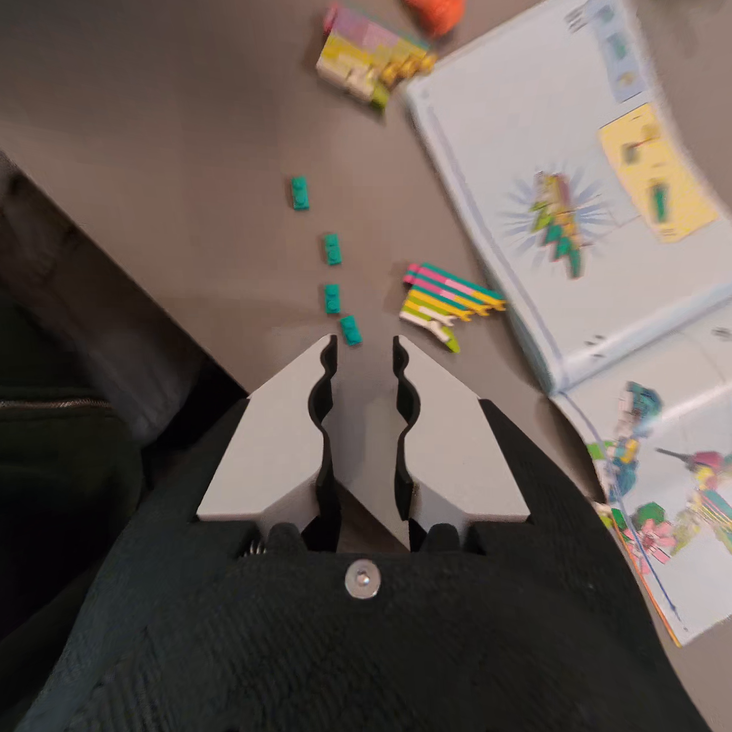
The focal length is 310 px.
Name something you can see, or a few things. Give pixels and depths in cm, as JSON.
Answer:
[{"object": "grey table", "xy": [178, 158], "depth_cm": 16.7}, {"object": "striped wing assembly", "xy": [447, 303], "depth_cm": 17.2}, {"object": "open instruction booklet", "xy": [594, 198], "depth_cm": 17.3}]

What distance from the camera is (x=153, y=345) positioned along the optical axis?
10.51 inches

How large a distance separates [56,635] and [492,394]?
0.945ft

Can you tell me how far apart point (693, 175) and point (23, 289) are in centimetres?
46.1

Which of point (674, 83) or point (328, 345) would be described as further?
point (674, 83)

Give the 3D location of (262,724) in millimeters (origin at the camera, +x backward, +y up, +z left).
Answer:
(-37, -43, 13)

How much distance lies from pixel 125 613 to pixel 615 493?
239 millimetres

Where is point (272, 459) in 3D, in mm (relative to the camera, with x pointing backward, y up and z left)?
(-76, -23, 23)

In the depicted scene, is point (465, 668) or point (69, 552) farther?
point (69, 552)

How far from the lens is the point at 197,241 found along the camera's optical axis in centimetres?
17.1

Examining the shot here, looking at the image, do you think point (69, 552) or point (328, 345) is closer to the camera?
point (328, 345)

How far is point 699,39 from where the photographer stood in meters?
0.17

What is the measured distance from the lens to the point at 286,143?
0.17 m

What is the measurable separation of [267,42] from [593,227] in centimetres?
20.3

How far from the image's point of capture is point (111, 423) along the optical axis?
23.1cm

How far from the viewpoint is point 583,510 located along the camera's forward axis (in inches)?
2.52

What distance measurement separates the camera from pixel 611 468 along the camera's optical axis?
18.1 cm

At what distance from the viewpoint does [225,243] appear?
17.2 centimetres
